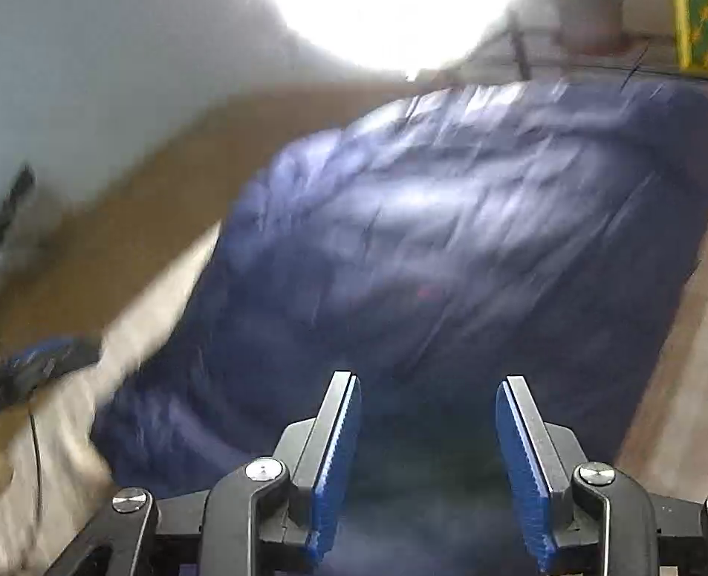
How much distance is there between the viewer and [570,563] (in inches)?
2.25

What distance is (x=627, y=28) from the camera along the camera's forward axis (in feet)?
2.055

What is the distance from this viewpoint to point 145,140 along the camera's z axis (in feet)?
7.221

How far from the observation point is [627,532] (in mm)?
51

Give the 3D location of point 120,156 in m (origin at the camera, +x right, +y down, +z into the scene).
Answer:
(-1.275, -0.673, 2.161)

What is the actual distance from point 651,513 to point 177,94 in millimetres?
2586

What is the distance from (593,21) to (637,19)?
87mm

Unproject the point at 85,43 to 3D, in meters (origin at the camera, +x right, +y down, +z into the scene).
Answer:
(-1.405, -1.173, 1.765)

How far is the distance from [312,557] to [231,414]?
0.154 m

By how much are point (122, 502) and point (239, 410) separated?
142 millimetres

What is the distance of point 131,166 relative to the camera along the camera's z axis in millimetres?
2187

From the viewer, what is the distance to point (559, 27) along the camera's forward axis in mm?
706

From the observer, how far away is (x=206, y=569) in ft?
0.173

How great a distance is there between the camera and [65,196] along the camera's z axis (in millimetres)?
2053

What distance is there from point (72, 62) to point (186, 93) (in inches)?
27.03

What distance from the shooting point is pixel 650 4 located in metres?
0.563

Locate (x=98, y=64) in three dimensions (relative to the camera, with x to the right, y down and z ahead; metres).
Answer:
(-1.348, -1.090, 1.864)

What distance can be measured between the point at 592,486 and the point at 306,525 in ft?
0.157
